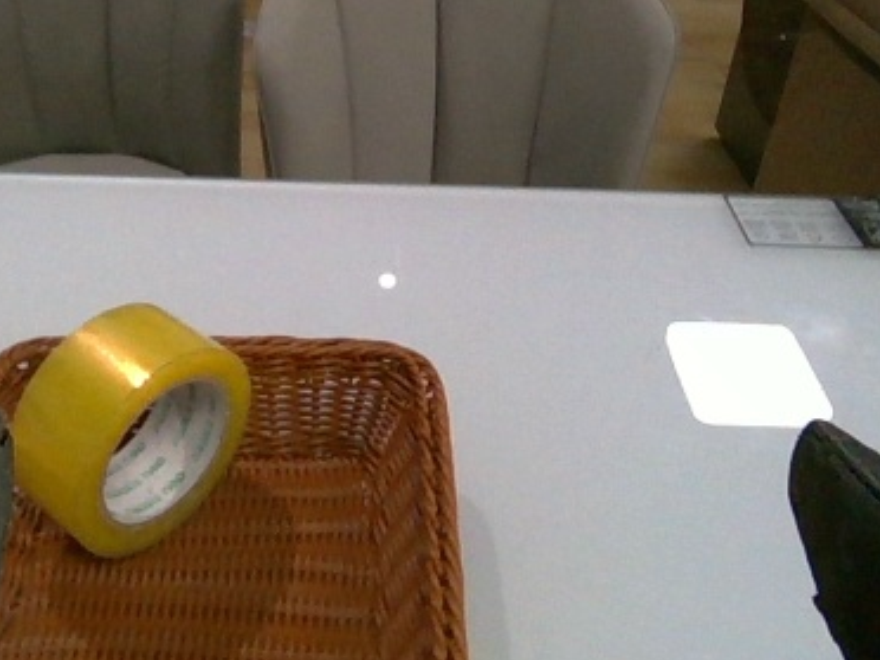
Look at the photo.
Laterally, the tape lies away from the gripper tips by 94 mm left.
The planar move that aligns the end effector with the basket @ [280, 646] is 29 mm left and 313 mm down.
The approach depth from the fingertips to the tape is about 244 mm.
